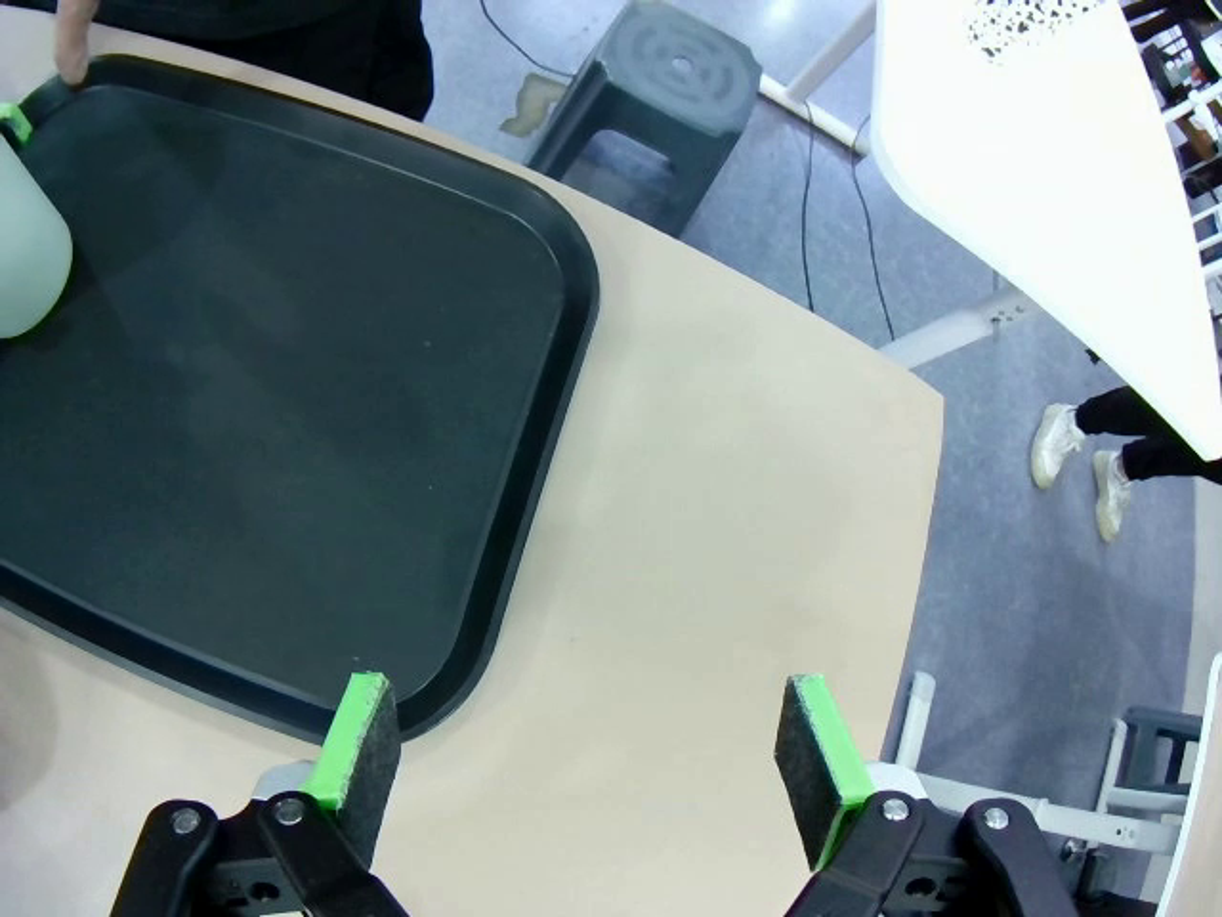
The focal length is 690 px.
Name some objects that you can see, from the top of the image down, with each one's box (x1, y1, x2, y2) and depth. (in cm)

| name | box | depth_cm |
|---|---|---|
| gray plastic stool | [527, 0, 762, 235] | 92.8 |
| white table | [762, 0, 1222, 458] | 52.5 |
| white table | [0, 29, 941, 917] | 33.9 |
| black tray | [0, 57, 598, 737] | 26.9 |
| white shoe | [1031, 405, 1085, 489] | 157.5 |
| white shoe | [1092, 451, 1132, 543] | 162.9 |
| gray plastic stool | [1115, 707, 1203, 795] | 152.4 |

